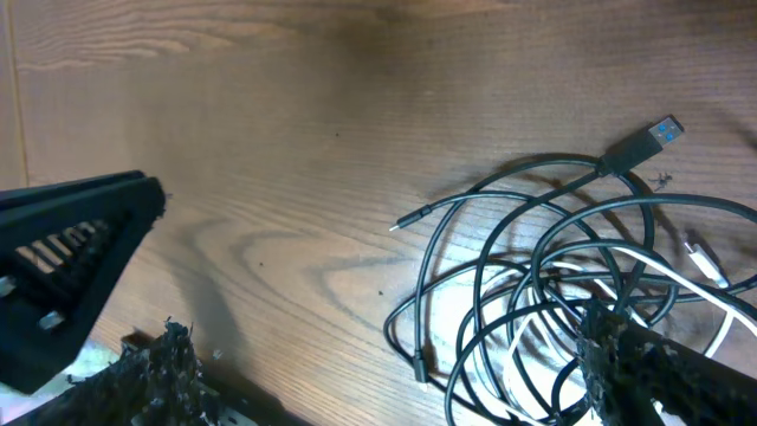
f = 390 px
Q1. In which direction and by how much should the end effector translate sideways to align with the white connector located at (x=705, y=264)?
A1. 18.1 centimeters right

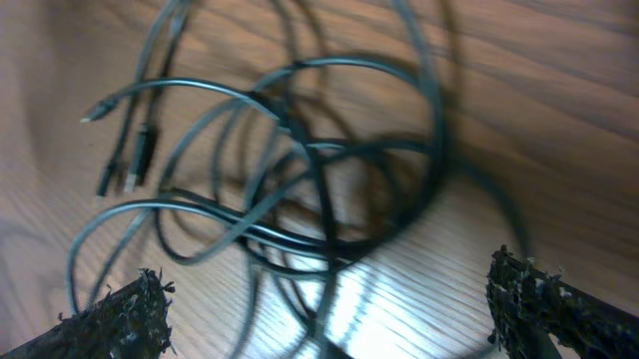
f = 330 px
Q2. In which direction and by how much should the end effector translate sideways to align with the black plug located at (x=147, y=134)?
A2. 11.2 centimeters left

